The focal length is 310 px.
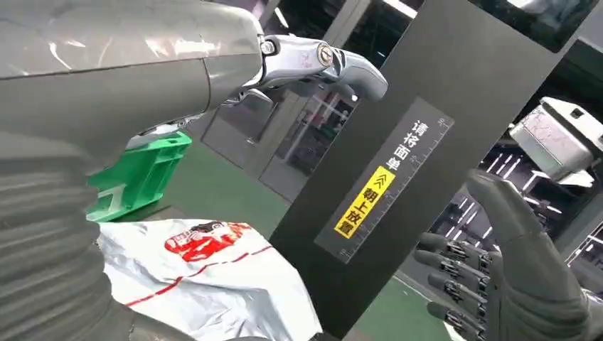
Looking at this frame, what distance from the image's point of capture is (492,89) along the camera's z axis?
1.008 feet

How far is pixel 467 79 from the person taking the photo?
310 millimetres

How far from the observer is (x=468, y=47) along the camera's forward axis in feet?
1.008

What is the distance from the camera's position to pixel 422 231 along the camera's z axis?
332 millimetres

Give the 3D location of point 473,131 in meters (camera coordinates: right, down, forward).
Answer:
(0.173, -0.043, 0.314)

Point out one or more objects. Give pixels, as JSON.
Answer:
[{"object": "box", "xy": [138, 178]}, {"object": "parcel", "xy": [207, 278]}]

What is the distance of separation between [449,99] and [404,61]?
6.1 cm

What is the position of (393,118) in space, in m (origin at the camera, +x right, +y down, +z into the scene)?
(0.092, -0.057, 0.323)

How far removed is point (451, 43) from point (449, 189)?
151 mm

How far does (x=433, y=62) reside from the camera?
1.027 ft

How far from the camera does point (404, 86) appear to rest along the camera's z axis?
319mm

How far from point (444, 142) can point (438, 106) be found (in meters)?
0.039

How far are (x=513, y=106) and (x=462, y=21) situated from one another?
0.101 meters

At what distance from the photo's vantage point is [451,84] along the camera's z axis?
1.025 ft

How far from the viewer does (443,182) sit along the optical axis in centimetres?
32.2
